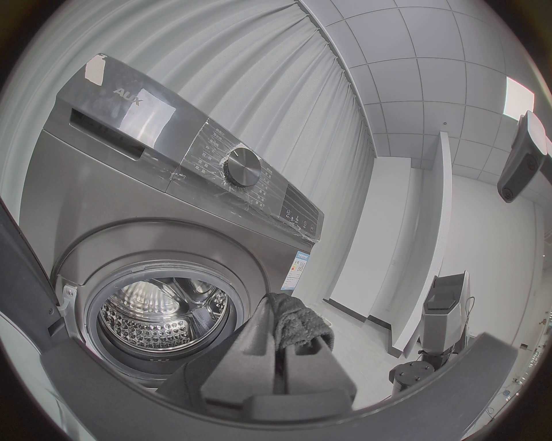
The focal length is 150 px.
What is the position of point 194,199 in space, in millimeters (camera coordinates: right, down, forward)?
(-109, -28, 185)

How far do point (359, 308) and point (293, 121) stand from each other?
253.1 cm

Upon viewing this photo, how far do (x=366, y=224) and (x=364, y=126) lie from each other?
1579 millimetres

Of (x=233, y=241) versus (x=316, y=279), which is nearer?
(x=233, y=241)

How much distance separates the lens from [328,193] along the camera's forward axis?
140.6 cm

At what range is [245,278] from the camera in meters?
0.288

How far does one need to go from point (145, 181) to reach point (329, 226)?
1.623 meters

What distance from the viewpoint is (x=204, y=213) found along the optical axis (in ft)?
0.653

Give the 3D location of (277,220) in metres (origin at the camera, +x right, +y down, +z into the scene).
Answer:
(0.003, 0.000, 0.286)

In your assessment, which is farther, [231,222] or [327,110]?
[327,110]

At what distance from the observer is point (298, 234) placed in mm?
342

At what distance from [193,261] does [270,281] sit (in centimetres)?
18.0

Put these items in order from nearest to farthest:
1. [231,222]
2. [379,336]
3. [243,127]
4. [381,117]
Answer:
[231,222]
[243,127]
[379,336]
[381,117]

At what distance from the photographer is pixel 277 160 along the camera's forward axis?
91.9cm

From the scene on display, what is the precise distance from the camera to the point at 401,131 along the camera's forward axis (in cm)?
168.1

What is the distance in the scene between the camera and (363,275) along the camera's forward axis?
2005 mm

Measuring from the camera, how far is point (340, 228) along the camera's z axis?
5.829 ft

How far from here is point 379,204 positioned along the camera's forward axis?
7.203 feet

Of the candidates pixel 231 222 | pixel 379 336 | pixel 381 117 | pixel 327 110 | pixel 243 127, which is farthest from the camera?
pixel 381 117

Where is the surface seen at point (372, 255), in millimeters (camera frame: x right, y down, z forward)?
(1493, 543, 2035)

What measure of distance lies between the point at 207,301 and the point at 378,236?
2.441m

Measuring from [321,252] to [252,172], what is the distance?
152.3 centimetres
